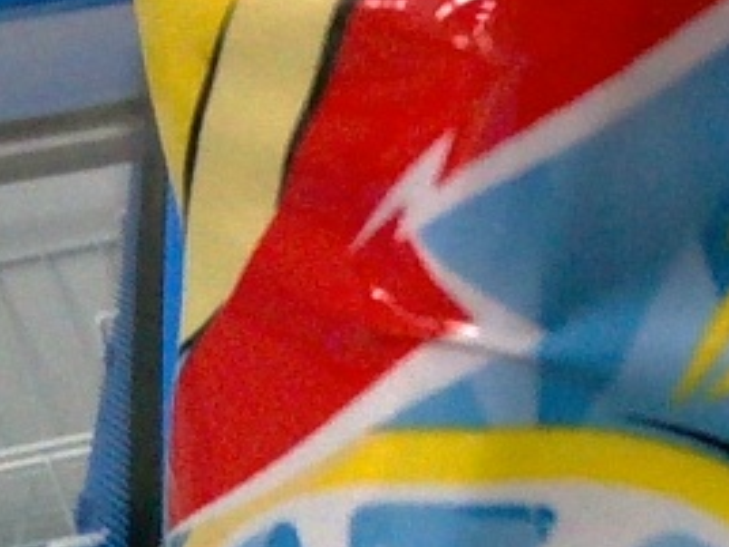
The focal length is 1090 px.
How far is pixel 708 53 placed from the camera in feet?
0.196

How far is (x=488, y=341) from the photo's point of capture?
0.201ft

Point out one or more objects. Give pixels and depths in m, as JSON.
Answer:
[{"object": "drink", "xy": [648, 77], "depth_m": 0.059}]

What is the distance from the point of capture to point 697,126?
0.061m

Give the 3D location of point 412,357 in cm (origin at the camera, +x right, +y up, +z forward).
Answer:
(0.3, -0.5, 6.2)

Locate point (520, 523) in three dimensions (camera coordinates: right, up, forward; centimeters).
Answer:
(0.9, -1.4, 6.1)

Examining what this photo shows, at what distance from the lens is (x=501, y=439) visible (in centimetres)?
6.1

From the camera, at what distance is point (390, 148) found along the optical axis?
2.43 inches

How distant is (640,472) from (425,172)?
0.82 inches

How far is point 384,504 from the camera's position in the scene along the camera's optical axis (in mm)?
62

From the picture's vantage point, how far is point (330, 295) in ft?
0.210

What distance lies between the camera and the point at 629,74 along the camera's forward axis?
0.193 feet
